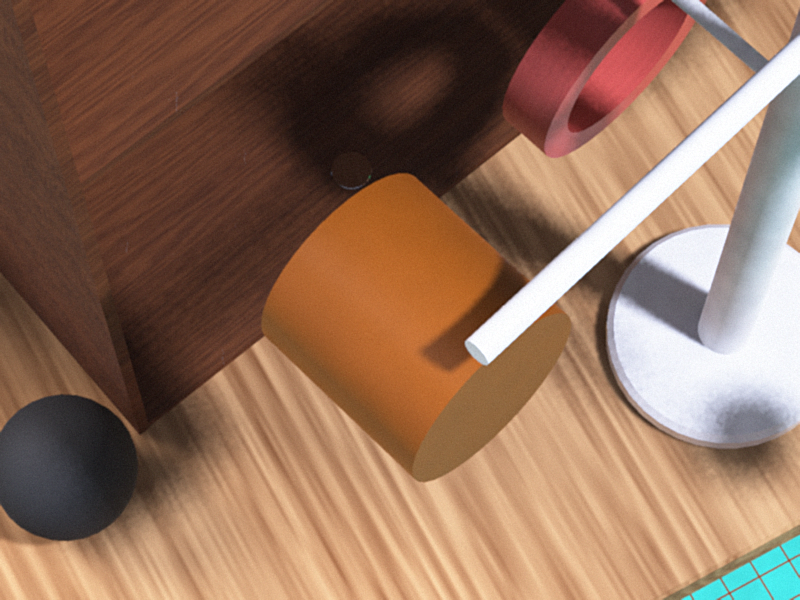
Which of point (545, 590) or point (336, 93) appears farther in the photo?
point (336, 93)

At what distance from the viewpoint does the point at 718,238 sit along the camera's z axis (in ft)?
4.06

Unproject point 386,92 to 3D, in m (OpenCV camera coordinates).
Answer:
(-0.007, -0.102, 1.273)

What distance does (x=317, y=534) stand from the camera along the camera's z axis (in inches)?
47.18

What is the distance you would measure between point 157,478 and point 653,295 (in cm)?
25.0

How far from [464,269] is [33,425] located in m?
0.32

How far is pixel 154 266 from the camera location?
1239mm

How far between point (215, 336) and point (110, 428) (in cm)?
9.0

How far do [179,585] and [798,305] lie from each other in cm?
32.0

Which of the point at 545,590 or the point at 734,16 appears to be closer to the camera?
the point at 545,590

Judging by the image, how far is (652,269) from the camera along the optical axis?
1.23m

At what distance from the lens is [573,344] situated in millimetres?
1232

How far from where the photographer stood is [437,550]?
1.20m

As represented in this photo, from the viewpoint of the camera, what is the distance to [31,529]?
1159 mm

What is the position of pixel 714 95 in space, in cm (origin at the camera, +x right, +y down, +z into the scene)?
(15.6, -10.1, 127.9)

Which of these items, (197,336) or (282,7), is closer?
(282,7)

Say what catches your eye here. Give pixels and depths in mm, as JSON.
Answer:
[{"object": "ball", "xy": [66, 467], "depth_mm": 1142}]

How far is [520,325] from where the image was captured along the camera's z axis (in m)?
0.87
